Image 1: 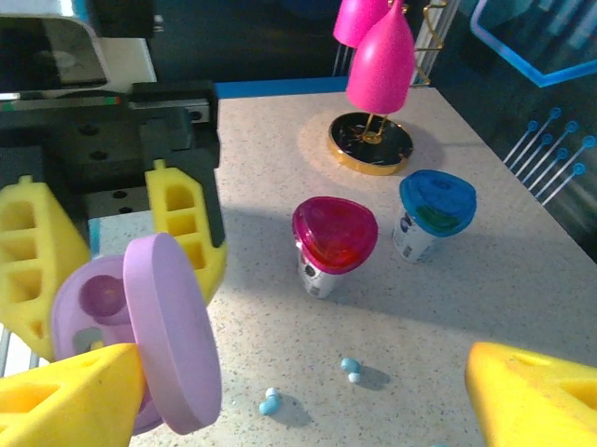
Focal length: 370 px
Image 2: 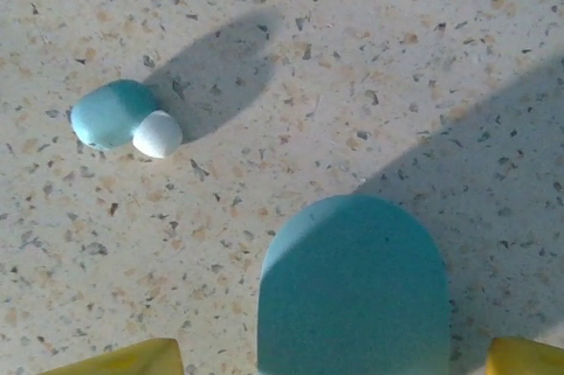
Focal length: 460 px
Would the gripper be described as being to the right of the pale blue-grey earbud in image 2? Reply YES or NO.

YES

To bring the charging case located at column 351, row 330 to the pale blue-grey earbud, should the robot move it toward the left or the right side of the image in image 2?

left

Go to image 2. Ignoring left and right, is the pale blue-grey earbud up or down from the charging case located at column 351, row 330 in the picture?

up

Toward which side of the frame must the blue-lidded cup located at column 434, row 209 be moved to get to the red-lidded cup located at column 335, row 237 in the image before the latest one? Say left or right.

left

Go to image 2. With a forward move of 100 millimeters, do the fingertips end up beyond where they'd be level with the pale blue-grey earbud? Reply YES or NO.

YES

